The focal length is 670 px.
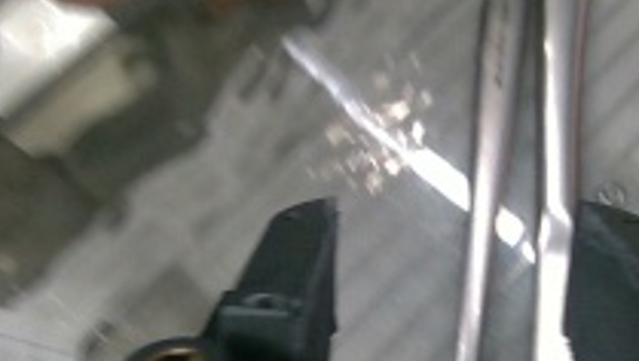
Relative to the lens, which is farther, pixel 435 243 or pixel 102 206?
pixel 102 206

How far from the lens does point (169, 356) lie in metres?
0.071

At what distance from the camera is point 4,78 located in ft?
0.463

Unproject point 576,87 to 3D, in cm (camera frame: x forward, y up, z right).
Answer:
(17.6, 2.5, 7.0)

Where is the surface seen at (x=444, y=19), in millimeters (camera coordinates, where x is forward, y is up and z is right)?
(195, 47, 37)

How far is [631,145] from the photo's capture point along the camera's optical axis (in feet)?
0.555

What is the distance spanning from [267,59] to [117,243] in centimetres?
6.7

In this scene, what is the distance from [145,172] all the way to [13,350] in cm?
5.8

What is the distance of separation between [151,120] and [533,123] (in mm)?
103

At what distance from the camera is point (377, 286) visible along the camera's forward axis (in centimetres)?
16.9

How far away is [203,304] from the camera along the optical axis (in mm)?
178

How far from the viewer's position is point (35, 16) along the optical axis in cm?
13.7

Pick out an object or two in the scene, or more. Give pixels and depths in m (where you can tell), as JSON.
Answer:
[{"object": "knife", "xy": [548, 341]}, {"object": "fork", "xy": [475, 295], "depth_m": 0.161}]

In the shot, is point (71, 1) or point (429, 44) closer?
point (71, 1)

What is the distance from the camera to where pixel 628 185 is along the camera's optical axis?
0.165 meters

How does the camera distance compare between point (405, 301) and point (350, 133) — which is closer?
point (405, 301)

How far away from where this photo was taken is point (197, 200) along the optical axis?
0.191 m

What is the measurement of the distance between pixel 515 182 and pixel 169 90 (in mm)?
94
